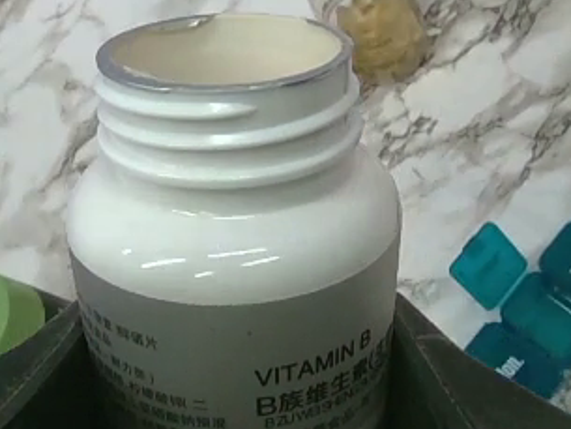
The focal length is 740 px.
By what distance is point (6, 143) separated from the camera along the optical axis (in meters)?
0.523

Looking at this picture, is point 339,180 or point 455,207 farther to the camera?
point 455,207

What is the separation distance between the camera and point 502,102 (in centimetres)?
38.3

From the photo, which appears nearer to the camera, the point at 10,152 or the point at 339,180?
the point at 339,180

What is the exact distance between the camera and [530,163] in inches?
14.38

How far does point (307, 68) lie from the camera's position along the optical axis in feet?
0.323

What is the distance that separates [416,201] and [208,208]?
30.0 cm

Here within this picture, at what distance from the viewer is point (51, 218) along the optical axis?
1.574 feet

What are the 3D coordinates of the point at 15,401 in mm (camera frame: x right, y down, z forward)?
(-33, 23, 88)

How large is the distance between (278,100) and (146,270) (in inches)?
1.06

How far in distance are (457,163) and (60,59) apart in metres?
0.306

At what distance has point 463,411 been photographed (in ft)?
0.279

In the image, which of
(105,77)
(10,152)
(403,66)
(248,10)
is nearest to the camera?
(105,77)

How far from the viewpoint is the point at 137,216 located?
3.74 inches

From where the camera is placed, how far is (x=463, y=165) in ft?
1.244

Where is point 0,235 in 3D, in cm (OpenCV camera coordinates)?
(-19.2, 1.4, 49.4)

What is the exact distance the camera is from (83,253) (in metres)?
0.100

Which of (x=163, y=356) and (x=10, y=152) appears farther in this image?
(x=10, y=152)

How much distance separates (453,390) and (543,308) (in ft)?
0.813

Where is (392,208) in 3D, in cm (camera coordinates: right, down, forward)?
(1.5, -0.1, 10.6)

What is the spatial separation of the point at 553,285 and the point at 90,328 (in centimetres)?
25.8

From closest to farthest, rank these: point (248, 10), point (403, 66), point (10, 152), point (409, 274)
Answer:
point (409, 274), point (403, 66), point (248, 10), point (10, 152)

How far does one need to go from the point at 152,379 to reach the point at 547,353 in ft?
0.828
